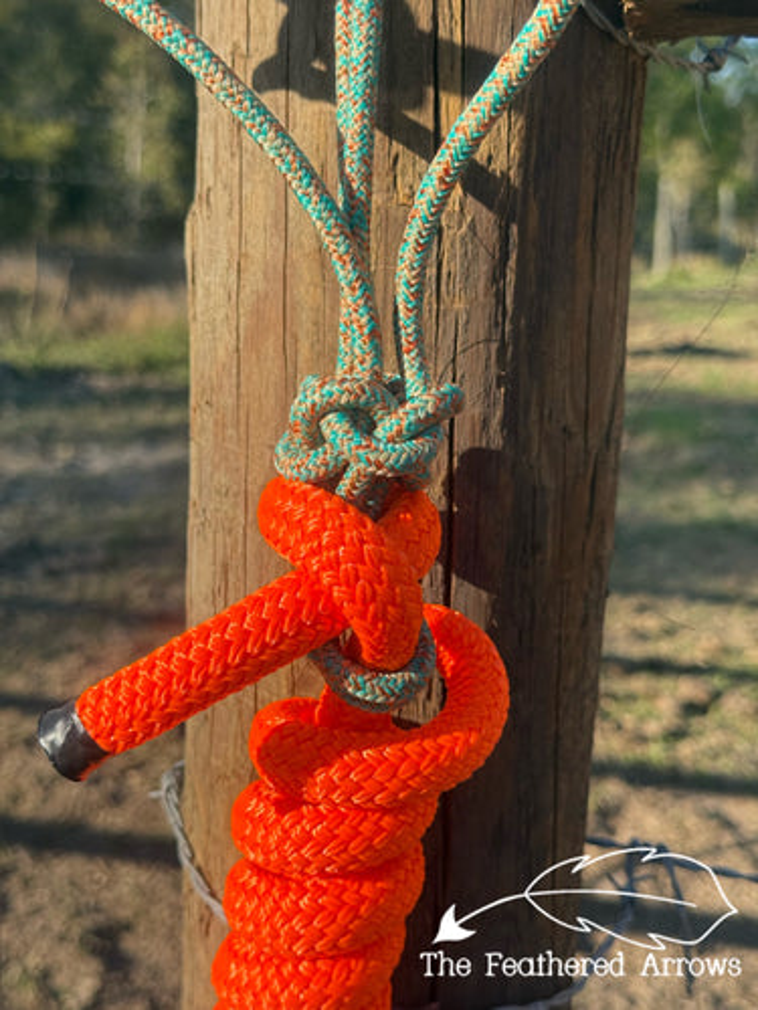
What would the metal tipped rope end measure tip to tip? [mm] 14 mm.
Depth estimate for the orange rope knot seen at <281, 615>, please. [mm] 262 mm.
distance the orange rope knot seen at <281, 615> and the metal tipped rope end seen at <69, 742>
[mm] 47 mm.
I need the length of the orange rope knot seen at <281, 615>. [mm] 86 mm.
